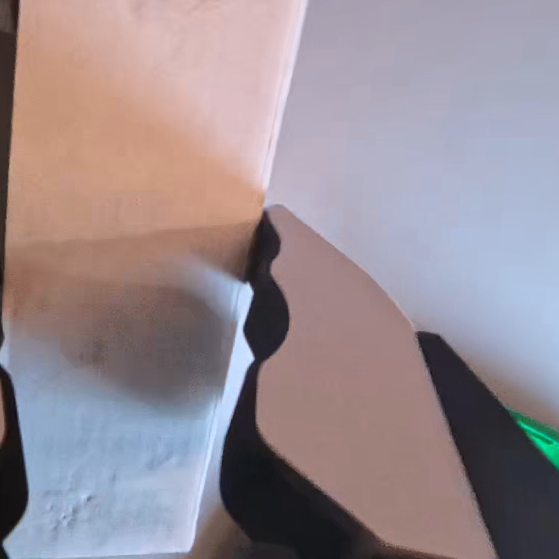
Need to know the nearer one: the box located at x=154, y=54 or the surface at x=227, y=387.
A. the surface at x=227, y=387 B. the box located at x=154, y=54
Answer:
B
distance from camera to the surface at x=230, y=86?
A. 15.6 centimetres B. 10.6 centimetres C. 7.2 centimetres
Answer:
B
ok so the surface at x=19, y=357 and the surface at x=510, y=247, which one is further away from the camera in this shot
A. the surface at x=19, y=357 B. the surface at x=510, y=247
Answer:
B
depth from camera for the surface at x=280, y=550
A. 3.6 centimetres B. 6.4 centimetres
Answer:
B
